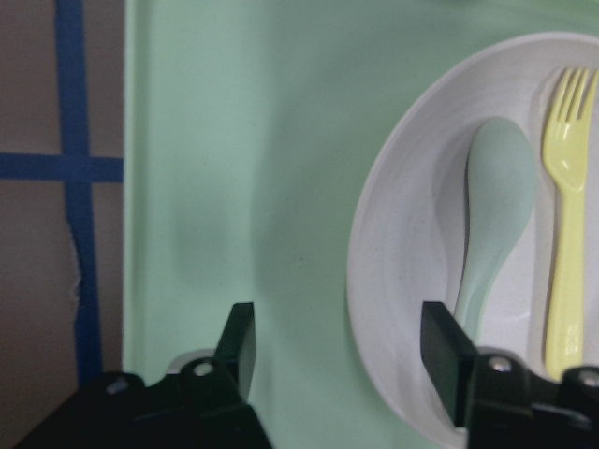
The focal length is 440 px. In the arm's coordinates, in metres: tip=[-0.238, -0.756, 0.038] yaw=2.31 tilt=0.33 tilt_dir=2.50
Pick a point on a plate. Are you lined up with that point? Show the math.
Plate: pixel (408, 229)
Spot straight below the gripper: (315, 306)
Gap right in the image ~ 0.042 m
Gap up in the image ~ 0.031 m
Image right, in the arm's axes = (cos(yaw), sin(yaw)) = (cos(2.31), sin(2.31)) = (-0.674, 0.739)
Image up, in the arm's axes = (-sin(yaw), cos(yaw)) = (-0.739, -0.674)
Move = gap right * image right + gap up * image up = 0.042 * (-0.674, 0.739) + 0.031 * (-0.739, -0.674) = (-0.051, 0.010) m
New position = tip + move = (-0.238, -0.756) + (-0.051, 0.010) = (-0.289, -0.746) m
Distance to move = sqrt((-0.051)**2 + 0.010**2) = 0.052 m
Lined up (within 0.02 m)? 0.052 >= 0.02, so no
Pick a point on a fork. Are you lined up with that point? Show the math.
Fork: pixel (568, 122)
Spot straight below the gripper: (315, 306)
Gap right in the image ~ 0.117 m
Gap up in the image ~ 0.077 m
Image right, in the arm's axes = (cos(yaw), sin(yaw)) = (cos(2.31), sin(2.31)) = (-0.674, 0.739)
Image up, in the arm's axes = (-sin(yaw), cos(yaw)) = (-0.739, -0.674)
Move = gap right * image right + gap up * image up = 0.117 * (-0.674, 0.739) + 0.077 * (-0.739, -0.674) = (-0.136, 0.035) m
New position = tip + move = (-0.238, -0.756) + (-0.136, 0.035) = (-0.374, -0.721) m
Distance to move = sqrt((-0.136)**2 + 0.035**2) = 0.140 m
Lined up (within 0.02 m)? 0.140 >= 0.02, so no
